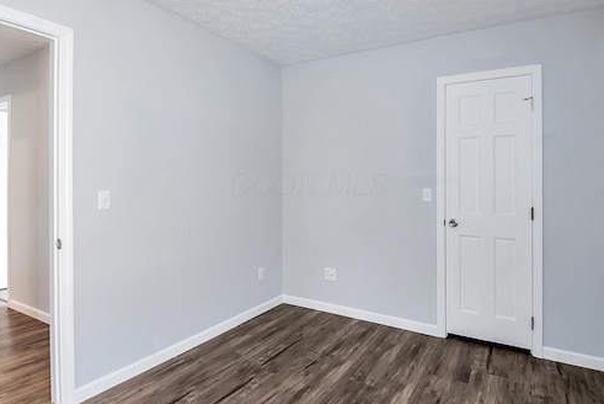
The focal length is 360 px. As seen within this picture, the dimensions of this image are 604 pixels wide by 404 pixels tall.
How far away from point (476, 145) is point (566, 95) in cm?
70

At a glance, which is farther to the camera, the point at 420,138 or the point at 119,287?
the point at 420,138

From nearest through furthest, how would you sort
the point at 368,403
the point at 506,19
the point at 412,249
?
the point at 368,403 → the point at 506,19 → the point at 412,249

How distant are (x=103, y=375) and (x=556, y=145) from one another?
11.6 ft

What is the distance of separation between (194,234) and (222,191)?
47 cm

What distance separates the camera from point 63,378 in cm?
220

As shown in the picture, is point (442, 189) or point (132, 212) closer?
point (132, 212)

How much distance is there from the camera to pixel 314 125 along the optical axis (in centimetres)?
378

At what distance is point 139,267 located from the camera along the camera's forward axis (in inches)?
102

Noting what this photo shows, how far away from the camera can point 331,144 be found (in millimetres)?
3682

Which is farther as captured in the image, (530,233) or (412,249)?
(412,249)

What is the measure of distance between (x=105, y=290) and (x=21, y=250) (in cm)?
213

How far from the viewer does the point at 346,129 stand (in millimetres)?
3588

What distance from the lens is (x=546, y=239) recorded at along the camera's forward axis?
272cm

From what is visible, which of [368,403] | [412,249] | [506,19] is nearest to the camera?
[368,403]

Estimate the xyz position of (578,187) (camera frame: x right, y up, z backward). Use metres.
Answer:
(2.03, 0.11, -2.60)

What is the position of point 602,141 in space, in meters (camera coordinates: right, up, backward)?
(2.15, 0.44, -2.51)

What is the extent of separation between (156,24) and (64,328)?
2.11 meters

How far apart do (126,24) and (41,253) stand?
2.42 m

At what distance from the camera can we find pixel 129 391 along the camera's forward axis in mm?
2402

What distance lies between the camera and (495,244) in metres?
2.92

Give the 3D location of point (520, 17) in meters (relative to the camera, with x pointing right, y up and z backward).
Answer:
(1.68, 1.41, -2.65)

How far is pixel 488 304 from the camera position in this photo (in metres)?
2.97
